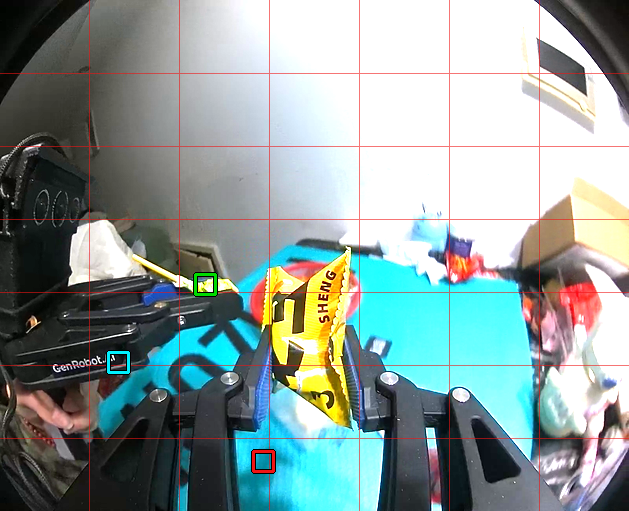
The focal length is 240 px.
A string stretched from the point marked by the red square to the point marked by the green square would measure 22.8cm.
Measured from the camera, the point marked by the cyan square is 6.9cm away.
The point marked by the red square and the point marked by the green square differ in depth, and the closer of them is the point marked by the green square.
